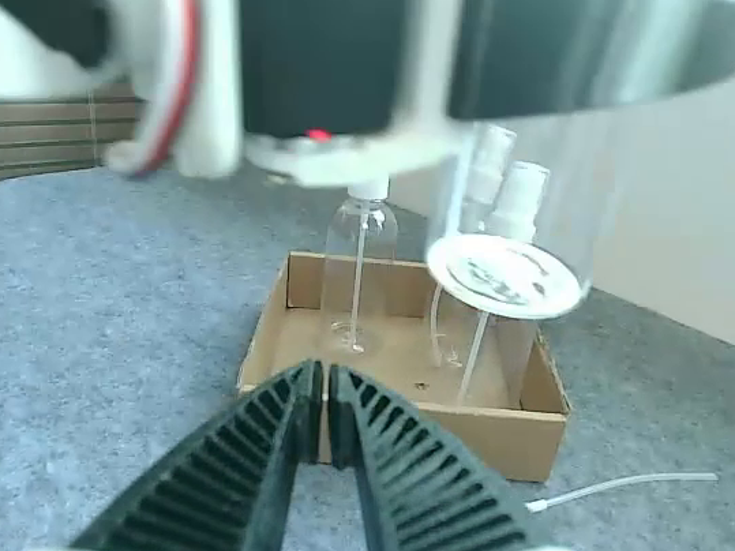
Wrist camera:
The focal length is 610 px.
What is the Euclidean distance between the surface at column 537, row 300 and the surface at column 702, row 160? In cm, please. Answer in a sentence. From the surface at column 537, row 300 to the surface at column 702, row 160 it is 21.8 cm.
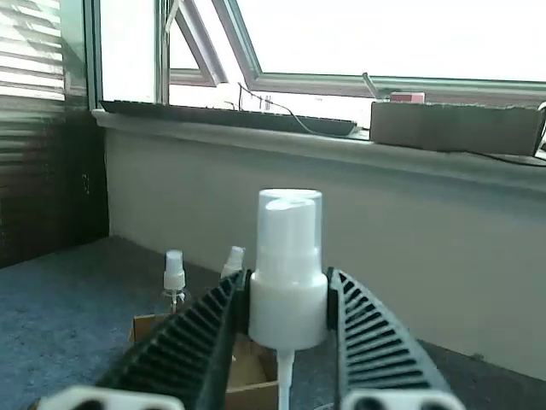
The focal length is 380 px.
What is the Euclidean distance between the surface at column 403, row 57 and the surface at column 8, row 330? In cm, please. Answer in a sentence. From the surface at column 403, row 57 to the surface at column 8, row 330 it is 87.2 cm.
